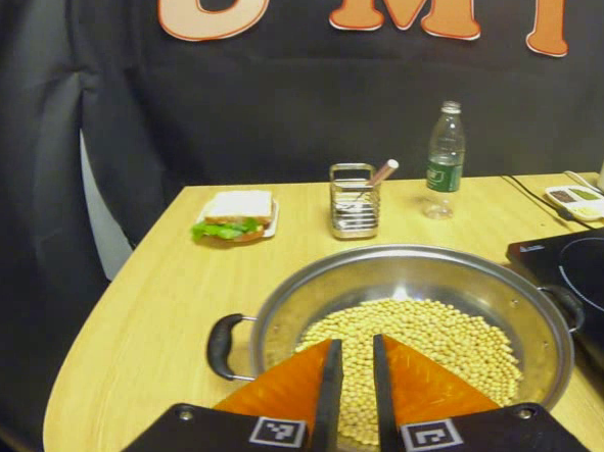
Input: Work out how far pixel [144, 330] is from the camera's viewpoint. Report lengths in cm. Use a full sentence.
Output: The distance between the lens and pixel [144, 330] is 34.8 cm.
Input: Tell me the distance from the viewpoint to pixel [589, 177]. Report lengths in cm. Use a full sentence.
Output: Seen from the camera, pixel [589, 177] lies at a depth of 64.7 cm.
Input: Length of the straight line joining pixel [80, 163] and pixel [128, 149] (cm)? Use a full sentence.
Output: As the crow flies, pixel [80, 163] to pixel [128, 149] is 15.0 cm.
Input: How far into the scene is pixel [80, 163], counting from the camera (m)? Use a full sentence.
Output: From the lens, pixel [80, 163] is about 0.670 m away.
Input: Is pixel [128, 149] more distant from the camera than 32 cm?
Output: Yes.
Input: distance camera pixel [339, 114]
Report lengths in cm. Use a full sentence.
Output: Pixel [339, 114] is at a depth of 73.9 cm.
